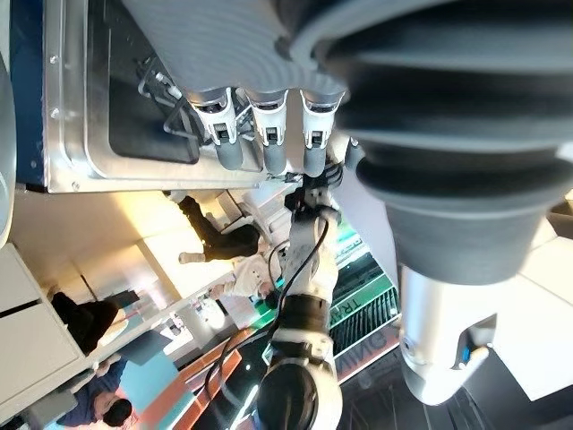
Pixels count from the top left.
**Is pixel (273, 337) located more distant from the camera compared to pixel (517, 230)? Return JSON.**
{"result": true}

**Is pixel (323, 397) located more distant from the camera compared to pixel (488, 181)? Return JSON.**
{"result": true}

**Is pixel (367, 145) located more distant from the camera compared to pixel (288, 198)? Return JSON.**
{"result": false}

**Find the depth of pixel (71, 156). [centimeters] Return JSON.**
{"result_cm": 26.7}

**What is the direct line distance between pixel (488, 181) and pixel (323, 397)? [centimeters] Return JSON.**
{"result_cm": 28.6}

